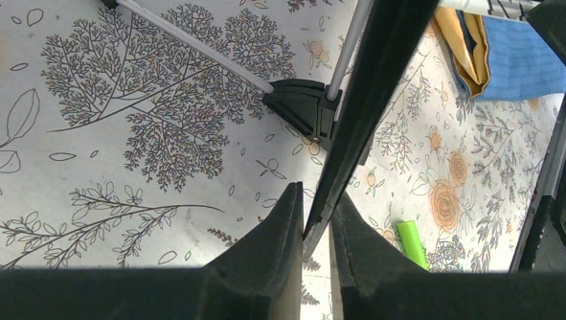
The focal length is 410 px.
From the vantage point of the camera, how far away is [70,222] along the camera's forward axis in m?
0.168

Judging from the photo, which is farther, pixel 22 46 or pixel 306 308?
pixel 306 308

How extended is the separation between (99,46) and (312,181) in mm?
129

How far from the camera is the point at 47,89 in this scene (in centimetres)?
17.0

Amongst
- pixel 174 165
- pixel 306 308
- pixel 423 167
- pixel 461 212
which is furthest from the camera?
pixel 461 212

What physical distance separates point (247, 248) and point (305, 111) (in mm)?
158

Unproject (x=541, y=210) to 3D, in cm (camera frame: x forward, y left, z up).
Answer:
(42.6, -28.3, -5.6)

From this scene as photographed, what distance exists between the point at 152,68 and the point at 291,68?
3.33 inches

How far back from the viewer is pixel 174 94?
20.1 cm

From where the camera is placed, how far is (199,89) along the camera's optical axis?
0.688ft

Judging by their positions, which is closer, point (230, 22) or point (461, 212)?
point (230, 22)

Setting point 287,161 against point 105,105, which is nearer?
point 105,105

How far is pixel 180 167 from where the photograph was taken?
197mm

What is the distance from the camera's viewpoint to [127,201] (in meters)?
0.182

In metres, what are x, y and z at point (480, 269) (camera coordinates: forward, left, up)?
(0.336, -0.167, -0.093)

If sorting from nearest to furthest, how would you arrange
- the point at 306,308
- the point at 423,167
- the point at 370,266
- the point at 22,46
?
the point at 370,266 → the point at 22,46 → the point at 306,308 → the point at 423,167

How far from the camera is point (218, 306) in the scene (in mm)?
34

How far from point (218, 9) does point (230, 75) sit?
3.7 centimetres

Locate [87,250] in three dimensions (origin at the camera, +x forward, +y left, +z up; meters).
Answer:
(0.170, 0.076, -0.035)

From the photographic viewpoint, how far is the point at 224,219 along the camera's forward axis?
20.6cm

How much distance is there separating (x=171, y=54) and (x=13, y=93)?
0.221ft

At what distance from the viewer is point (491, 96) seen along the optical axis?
386mm

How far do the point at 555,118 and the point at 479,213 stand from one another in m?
0.271
